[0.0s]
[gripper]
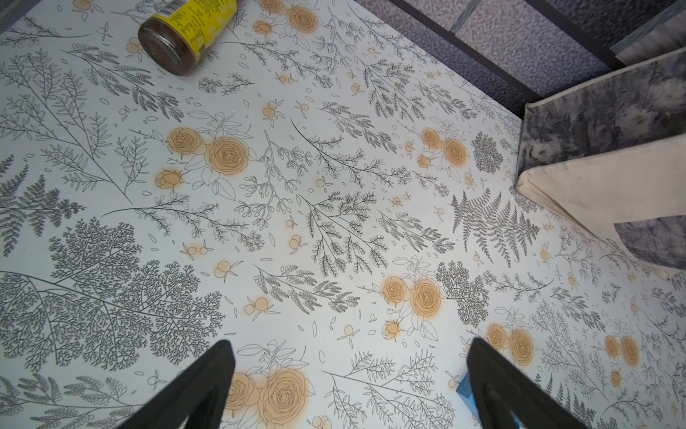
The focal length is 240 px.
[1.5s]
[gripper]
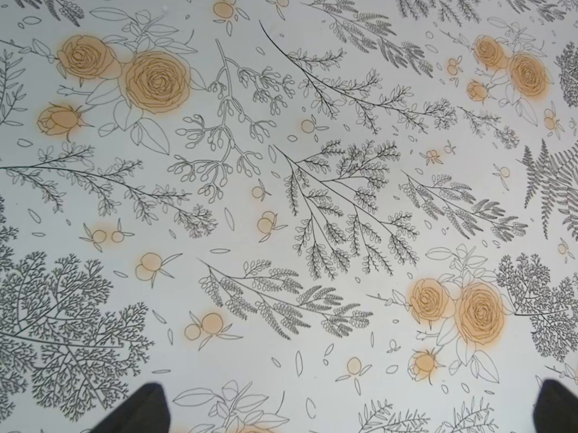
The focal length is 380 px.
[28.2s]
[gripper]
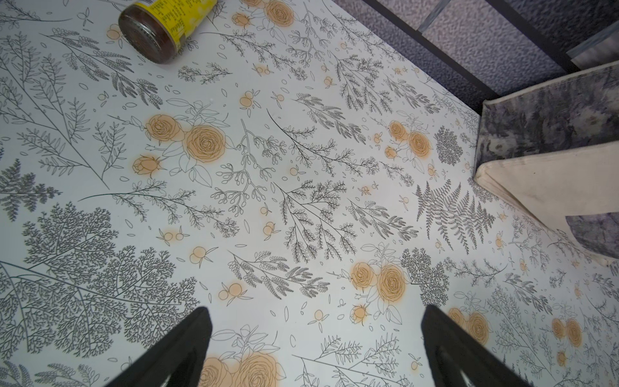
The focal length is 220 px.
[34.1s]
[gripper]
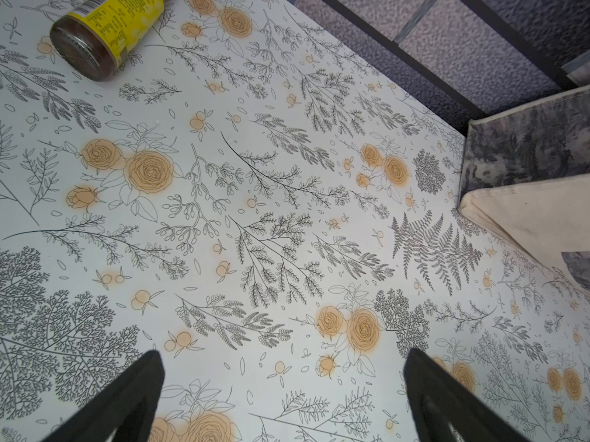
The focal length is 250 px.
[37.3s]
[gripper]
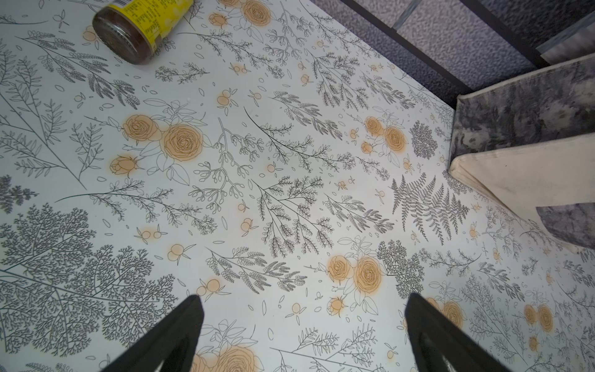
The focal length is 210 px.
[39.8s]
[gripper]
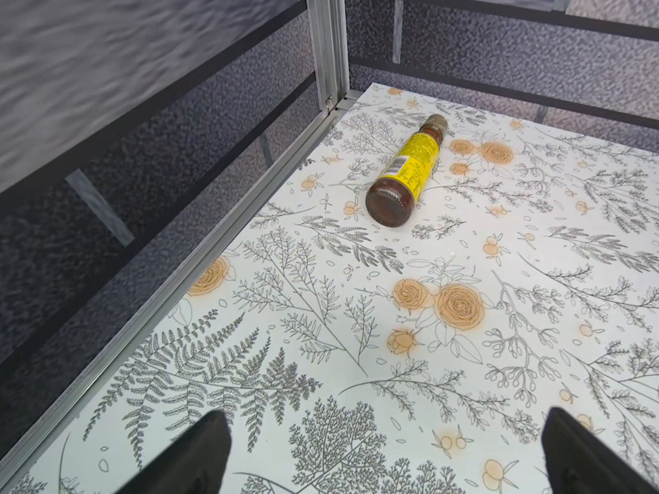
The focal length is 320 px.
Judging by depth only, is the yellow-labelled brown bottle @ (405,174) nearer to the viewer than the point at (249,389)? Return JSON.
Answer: {"answer": false}
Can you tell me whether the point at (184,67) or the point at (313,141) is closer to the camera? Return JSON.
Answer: {"answer": "point at (184,67)"}
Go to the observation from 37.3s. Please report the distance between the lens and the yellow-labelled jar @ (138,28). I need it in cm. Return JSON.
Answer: {"answer_cm": 19}
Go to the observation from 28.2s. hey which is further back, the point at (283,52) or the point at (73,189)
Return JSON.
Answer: {"answer": "point at (283,52)"}
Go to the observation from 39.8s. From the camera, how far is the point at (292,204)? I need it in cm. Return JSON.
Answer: {"answer_cm": 33}
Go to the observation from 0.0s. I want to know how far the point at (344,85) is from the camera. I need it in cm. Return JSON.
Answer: {"answer_cm": 31}
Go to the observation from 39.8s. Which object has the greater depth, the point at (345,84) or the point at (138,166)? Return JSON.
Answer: {"answer": "point at (345,84)"}
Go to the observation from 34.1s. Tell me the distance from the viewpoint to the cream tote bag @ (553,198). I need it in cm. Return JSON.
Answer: {"answer_cm": 30}
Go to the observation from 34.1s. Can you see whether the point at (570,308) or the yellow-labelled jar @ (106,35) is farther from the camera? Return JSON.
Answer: {"answer": "point at (570,308)"}
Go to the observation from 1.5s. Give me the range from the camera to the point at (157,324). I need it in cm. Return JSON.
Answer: {"answer_cm": 23}
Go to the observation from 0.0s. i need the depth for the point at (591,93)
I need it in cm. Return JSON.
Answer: {"answer_cm": 33}
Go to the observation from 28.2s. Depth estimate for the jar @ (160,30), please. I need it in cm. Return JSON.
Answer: {"answer_cm": 20}
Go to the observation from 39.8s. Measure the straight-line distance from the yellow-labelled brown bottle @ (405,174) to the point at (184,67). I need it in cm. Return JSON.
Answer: {"answer_cm": 21}
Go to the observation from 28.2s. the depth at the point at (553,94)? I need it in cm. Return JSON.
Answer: {"answer_cm": 31}
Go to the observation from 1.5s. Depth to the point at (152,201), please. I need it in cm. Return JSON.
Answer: {"answer_cm": 23}
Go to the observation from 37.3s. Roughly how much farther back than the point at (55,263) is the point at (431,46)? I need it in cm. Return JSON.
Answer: {"answer_cm": 17}
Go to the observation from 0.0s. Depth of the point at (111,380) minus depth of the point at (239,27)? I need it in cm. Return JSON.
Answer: {"answer_cm": -10}
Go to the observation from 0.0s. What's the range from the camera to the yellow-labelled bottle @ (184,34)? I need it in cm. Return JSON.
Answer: {"answer_cm": 22}
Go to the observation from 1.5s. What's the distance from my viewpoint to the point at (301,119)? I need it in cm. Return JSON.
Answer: {"answer_cm": 25}
